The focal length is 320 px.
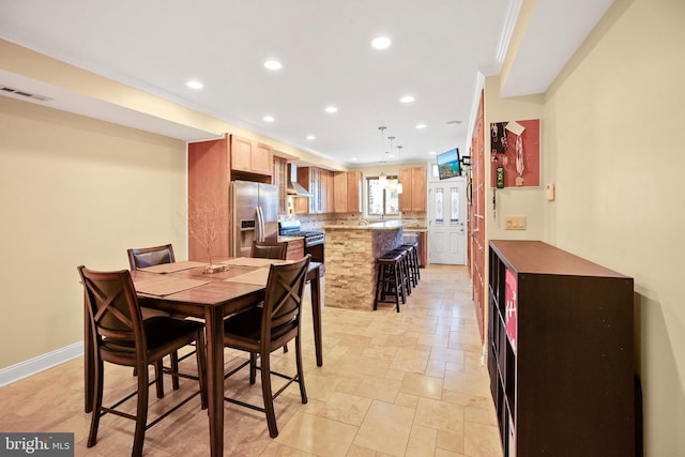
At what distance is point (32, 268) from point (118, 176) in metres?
1.20

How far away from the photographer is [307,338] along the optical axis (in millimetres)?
3369

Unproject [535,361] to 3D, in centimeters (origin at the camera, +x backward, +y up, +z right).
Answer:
(-127, -53, 78)

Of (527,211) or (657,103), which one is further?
(527,211)

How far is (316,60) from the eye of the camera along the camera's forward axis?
271cm

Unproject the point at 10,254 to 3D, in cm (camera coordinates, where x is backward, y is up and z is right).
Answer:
(-269, -22, -282)

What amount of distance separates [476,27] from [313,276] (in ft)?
7.30

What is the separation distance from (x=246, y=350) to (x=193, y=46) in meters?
2.32

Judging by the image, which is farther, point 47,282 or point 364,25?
point 47,282

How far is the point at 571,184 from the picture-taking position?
79.4 inches

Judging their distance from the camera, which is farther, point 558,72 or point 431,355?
point 431,355

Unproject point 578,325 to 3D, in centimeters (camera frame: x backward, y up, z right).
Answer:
(-123, -38, 92)

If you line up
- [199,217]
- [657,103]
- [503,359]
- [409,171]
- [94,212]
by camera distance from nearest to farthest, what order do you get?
[657,103] < [503,359] < [94,212] < [199,217] < [409,171]

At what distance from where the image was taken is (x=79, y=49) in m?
2.50

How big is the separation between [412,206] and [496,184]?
508 cm

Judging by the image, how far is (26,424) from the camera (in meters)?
2.04

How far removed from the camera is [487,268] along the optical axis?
2.69m

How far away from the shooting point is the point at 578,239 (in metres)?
1.89

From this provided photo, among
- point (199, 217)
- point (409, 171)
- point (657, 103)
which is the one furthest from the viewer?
point (409, 171)

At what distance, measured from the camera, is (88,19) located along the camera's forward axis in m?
2.14

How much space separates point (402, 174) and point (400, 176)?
6 cm

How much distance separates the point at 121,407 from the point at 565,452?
2610mm

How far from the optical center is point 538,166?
2.58 metres
